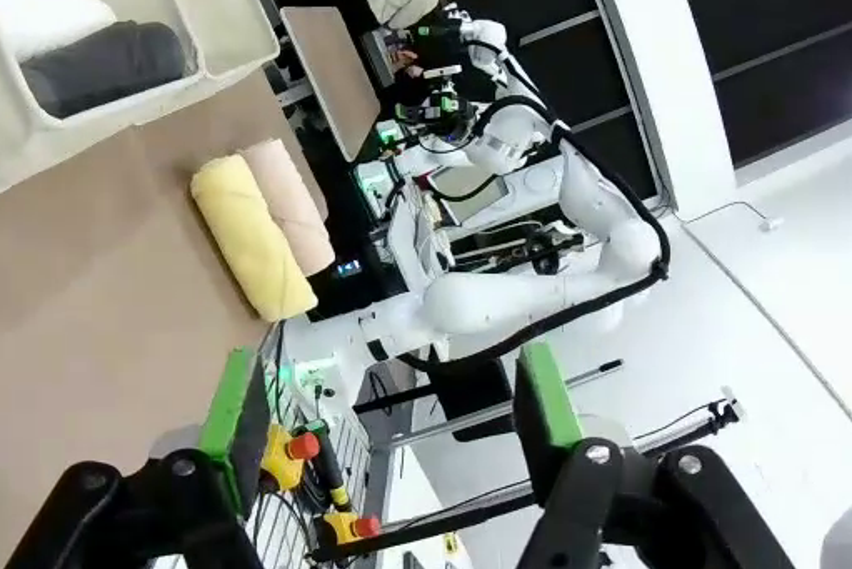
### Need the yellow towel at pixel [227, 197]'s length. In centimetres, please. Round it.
21 centimetres

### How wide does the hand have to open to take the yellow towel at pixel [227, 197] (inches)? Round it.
3 inches

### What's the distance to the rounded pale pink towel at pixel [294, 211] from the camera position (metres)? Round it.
0.88 metres

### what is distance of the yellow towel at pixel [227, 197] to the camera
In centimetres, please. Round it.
70 centimetres

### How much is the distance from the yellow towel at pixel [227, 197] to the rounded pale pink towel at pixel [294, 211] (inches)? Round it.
7 inches

